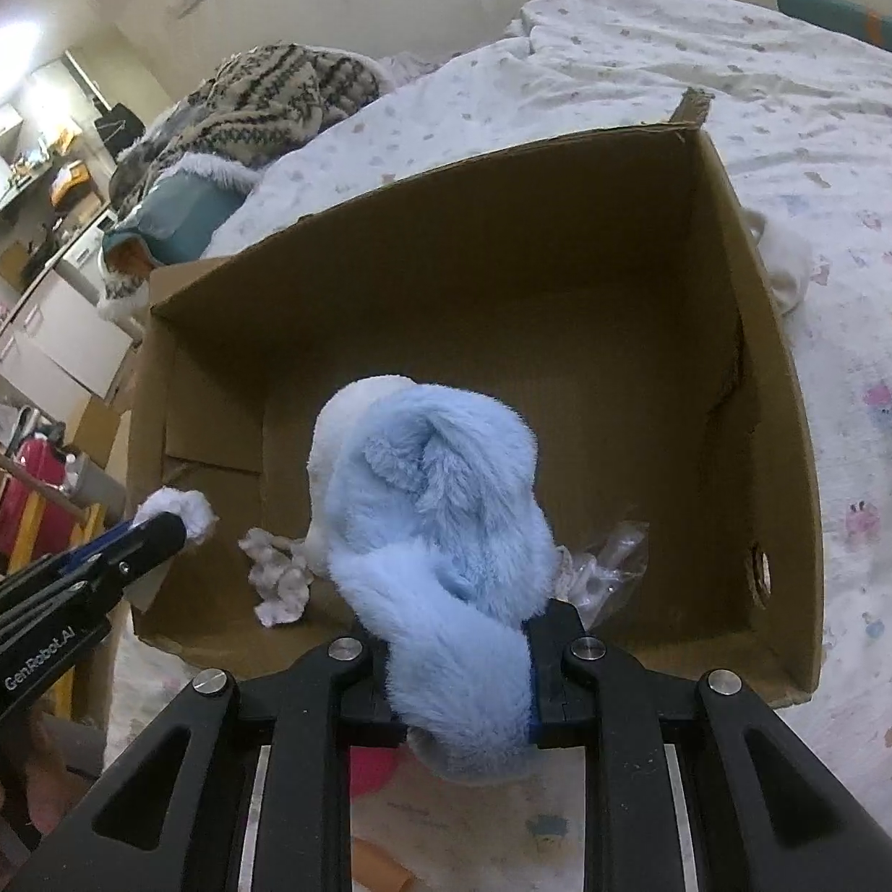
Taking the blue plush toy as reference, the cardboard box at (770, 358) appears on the right side in the photo.
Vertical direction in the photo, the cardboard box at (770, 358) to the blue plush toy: down.
